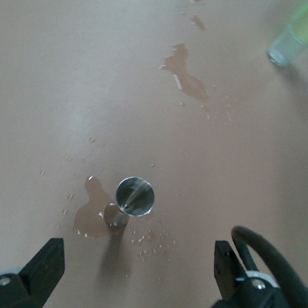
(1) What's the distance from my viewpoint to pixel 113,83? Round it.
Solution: 50 cm
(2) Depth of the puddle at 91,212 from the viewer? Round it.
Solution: 39 cm
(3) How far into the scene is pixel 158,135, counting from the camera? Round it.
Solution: 49 cm
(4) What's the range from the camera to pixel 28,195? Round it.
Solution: 37 cm
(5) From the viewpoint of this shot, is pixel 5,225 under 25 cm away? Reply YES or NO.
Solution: NO
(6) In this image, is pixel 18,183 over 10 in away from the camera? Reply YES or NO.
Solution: YES
